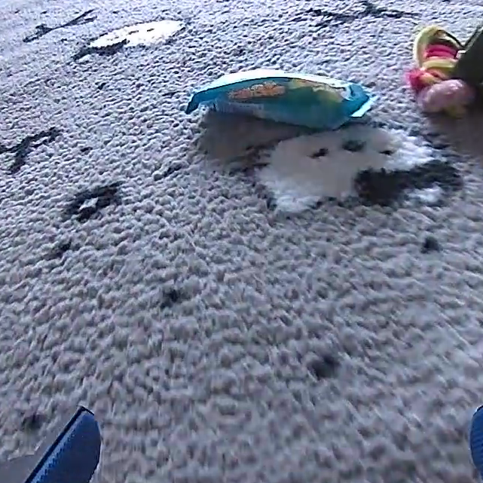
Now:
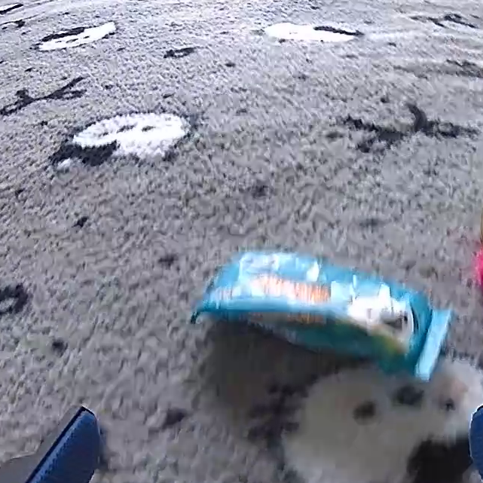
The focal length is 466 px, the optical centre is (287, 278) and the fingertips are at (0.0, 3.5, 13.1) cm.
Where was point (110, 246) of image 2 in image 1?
[125, 93]
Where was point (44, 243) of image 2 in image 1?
[71, 103]
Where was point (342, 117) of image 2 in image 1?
[305, 9]
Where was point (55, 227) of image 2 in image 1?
[80, 93]
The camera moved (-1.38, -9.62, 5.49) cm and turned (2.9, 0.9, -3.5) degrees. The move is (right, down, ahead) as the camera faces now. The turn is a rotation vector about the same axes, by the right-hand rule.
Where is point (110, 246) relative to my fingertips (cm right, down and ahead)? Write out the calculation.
Match in image 1: (125, 93)
Lens distortion: too large to triangulate
Depth by eye ≈ 22.2 cm
Right of the camera ≈ -8.9 cm
Down from the camera ≈ -1.7 cm
Offset = (right, down, depth) - fingertips = (-8.9, -1.7, 22.2) - (0.0, 3.5, 13.1) = (-8.9, -5.2, 9.1) cm
Between the fingers? no
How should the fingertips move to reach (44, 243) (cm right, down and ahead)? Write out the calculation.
Match in image 1: (71, 103)
Lens distortion: too large to triangulate
Depth by eye ≈ 22.5 cm
Right of the camera ≈ -13.1 cm
Down from the camera ≈ -1.9 cm
Offset = (right, down, depth) - fingertips = (-13.1, -1.9, 22.5) - (0.0, 3.5, 13.1) = (-13.1, -5.4, 9.4) cm
Between the fingers? no
